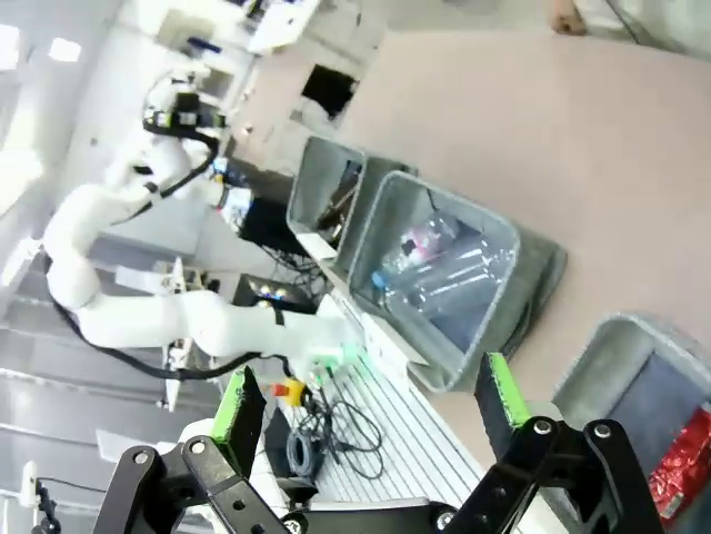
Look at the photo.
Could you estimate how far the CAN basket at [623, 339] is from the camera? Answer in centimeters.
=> 33.2
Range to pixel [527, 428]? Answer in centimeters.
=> 10.0
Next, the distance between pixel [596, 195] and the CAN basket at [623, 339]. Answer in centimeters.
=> 18.8
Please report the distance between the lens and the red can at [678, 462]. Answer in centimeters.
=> 25.5
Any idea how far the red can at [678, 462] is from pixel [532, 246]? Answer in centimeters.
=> 27.5
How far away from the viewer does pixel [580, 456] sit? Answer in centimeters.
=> 9.0
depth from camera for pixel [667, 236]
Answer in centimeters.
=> 34.4
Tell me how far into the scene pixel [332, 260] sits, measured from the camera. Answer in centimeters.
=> 75.1
